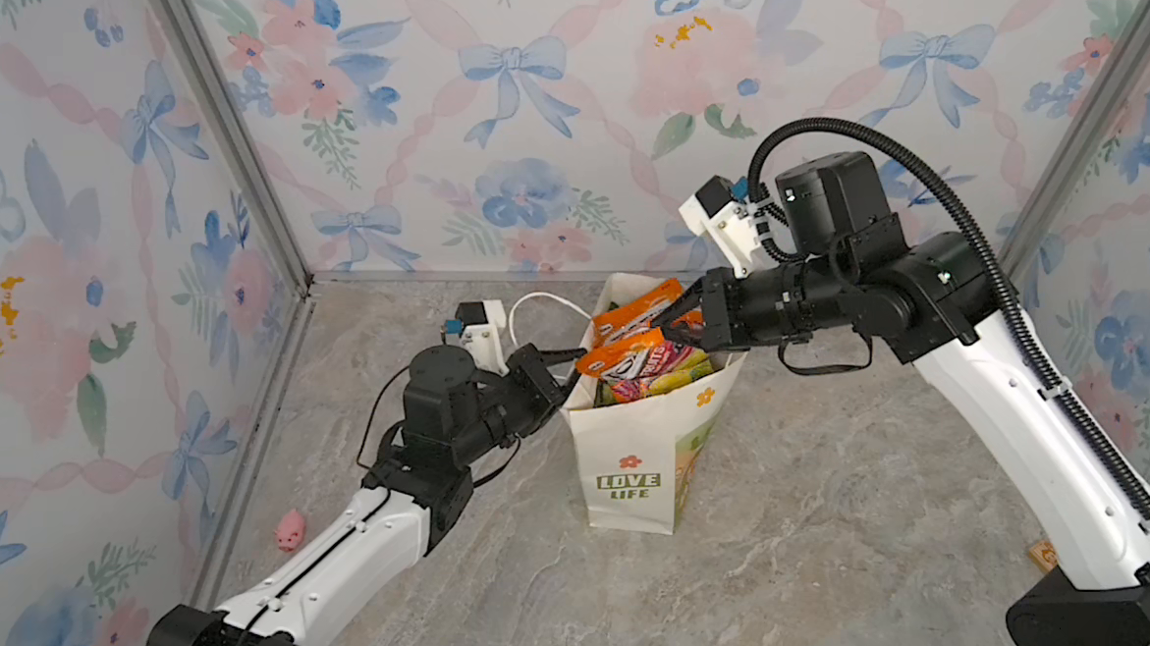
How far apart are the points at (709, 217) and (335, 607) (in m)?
0.412
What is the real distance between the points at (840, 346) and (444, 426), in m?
0.725
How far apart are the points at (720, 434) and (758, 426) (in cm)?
5.7
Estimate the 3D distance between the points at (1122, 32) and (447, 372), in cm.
95.5
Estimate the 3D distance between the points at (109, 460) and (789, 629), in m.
0.783
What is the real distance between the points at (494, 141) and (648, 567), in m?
0.640
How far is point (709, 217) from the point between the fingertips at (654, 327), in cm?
11.5
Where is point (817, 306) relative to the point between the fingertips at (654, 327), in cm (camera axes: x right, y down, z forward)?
11.6, -1.2, -11.7
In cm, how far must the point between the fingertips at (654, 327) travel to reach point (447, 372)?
19.0
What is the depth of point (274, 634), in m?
0.448
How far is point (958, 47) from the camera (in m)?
0.967
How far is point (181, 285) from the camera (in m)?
0.945
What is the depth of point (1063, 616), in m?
0.471
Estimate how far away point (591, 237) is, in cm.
120.8
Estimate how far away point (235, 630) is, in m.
0.452
